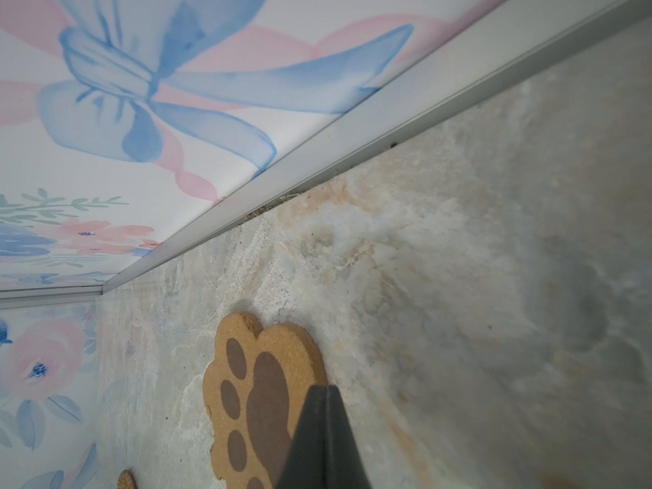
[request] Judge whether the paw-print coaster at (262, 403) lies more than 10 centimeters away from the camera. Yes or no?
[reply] yes
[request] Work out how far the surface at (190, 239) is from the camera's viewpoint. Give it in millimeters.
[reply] 268 millimeters
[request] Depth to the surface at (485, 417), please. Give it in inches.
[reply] 3.2 inches
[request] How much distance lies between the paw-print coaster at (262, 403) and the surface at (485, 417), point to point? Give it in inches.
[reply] 4.3 inches
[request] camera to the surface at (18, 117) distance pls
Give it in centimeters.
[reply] 12.3 centimeters
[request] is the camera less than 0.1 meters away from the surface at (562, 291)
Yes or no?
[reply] yes
